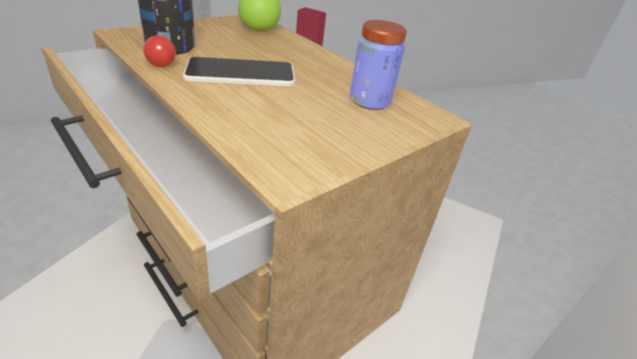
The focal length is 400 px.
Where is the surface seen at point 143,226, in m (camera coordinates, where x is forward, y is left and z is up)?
(0.809, 0.353, -0.096)

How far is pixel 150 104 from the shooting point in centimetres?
64.4

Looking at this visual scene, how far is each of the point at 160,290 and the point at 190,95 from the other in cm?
37.7

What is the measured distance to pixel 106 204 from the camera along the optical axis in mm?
2121

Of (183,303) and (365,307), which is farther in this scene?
(183,303)

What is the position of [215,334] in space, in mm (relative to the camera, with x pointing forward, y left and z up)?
(644, 165, -249)

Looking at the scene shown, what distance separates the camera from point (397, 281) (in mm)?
679

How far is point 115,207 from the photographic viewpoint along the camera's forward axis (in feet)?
6.912

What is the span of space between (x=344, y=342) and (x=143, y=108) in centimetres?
50.0

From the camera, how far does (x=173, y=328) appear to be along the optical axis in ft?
2.314

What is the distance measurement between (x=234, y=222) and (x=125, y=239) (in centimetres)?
52.0

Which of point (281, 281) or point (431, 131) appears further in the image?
point (431, 131)

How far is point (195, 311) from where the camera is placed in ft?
2.237

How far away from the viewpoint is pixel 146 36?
598mm

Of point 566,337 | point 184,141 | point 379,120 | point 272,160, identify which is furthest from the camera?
point 566,337

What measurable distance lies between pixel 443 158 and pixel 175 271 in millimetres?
504

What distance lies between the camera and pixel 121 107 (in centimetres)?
62.6

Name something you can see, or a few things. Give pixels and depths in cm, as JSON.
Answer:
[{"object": "phone", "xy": [239, 72], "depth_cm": 57.0}, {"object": "jar", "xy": [377, 64], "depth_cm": 49.5}, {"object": "ball", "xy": [159, 51], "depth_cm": 54.5}]
